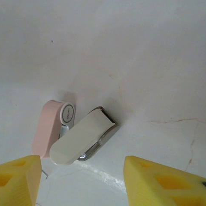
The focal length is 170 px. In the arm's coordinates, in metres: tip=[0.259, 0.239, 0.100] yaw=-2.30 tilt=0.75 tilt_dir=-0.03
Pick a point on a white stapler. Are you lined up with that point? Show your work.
White stapler: pixel (81, 137)
Going straight down, the gripper lands at: (127, 143)
Offset right in the image ≈ -0.030 m
Offset up in the image ≈ 0.008 m
Image right, in the arm's axes = (cos(yaw), sin(yaw)) = (cos(-2.30), sin(-2.30)) = (-0.666, -0.746)
Image up, in the arm's axes = (-sin(yaw), cos(yaw)) = (0.746, -0.666)
Move = offset right · image right + offset up · image up = -0.030 · (-0.666, -0.746) + 0.008 · (0.746, -0.666) = (0.026, 0.017) m
Goal = tip + move = (0.259, 0.239) + (0.026, 0.017) = (0.285, 0.256) m
Length of the move = √(0.026² + 0.017²) = 0.031 m
Lined up (within 0.02 m)? 0.031 ≥ 0.02, so no
